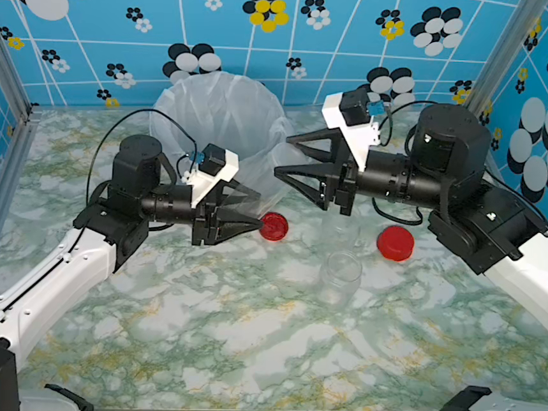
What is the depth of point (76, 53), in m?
1.14
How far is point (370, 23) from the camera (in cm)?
107.4
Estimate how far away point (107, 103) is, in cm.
125.9
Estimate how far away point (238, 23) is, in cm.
108.5
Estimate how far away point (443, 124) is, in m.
0.49
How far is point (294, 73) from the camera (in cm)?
119.2
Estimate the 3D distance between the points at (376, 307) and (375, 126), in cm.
50.6
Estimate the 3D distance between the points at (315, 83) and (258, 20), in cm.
25.0
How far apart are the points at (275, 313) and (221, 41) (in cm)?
62.2
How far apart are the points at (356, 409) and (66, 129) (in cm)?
88.6
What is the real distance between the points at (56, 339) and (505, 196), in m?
0.77
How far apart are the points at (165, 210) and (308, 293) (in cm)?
41.1
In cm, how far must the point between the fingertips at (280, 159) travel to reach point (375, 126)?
13.2
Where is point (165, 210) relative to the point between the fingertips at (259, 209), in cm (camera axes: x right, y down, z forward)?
-13.5, -0.4, -4.2
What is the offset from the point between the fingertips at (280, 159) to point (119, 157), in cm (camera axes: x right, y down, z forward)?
-20.8, -0.2, -1.0
